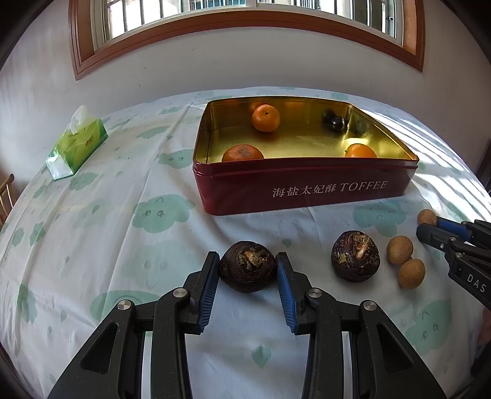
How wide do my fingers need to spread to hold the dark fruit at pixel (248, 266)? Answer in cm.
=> 3.3 cm
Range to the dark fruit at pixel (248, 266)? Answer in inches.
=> 4.2 in
